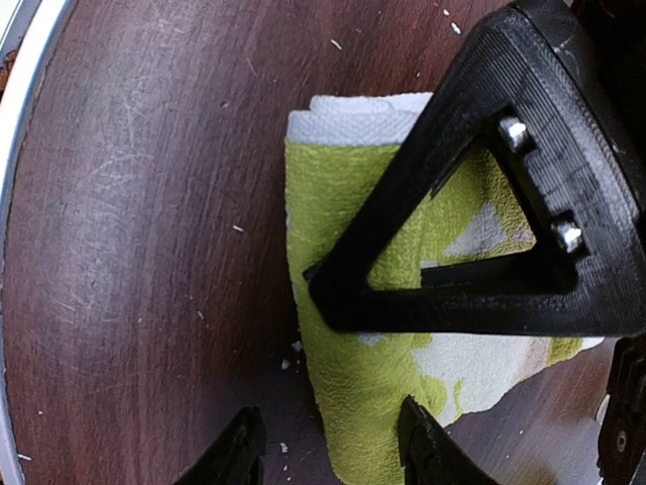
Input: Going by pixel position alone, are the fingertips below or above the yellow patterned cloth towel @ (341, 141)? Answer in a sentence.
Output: The fingertips appear below the yellow patterned cloth towel @ (341, 141) in the shot.
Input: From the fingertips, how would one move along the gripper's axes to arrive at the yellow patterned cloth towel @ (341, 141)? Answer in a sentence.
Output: The fingertips need to go 0.1 centimetres to the right, 7.7 centimetres up and 1.3 centimetres forward.
